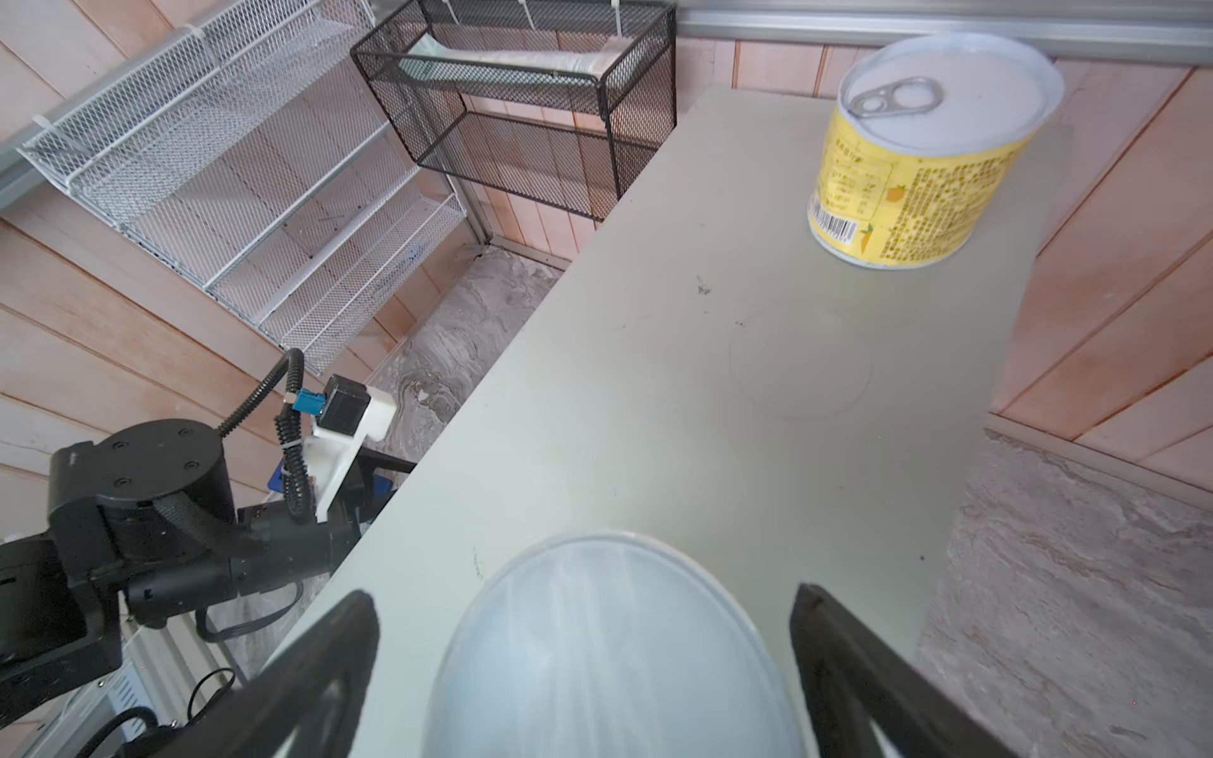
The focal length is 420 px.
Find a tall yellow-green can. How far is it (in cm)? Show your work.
Pixel: (945, 103)
Edges: (840, 88), (994, 192)
Apparent size = sqrt((994 - 840)**2 + (192 - 88)**2) = 186 px
Physical size ~ 7.4 cm
Distance = focal length * physical size / apparent size = 420 * 7.4 / 186 = 16.7 cm
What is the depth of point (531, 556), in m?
0.098
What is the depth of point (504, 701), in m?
0.084
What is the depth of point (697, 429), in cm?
19.4
